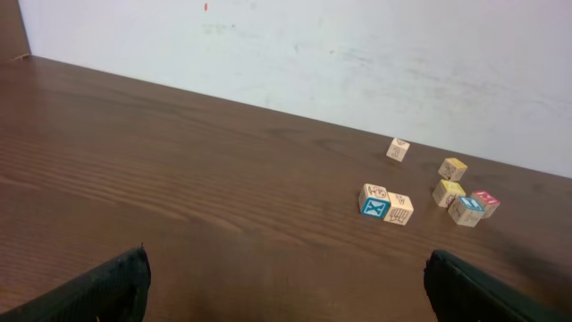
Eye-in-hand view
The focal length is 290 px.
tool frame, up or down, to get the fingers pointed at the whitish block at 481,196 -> down
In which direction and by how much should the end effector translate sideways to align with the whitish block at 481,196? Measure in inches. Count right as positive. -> 11.4
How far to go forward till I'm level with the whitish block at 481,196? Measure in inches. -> 11.7
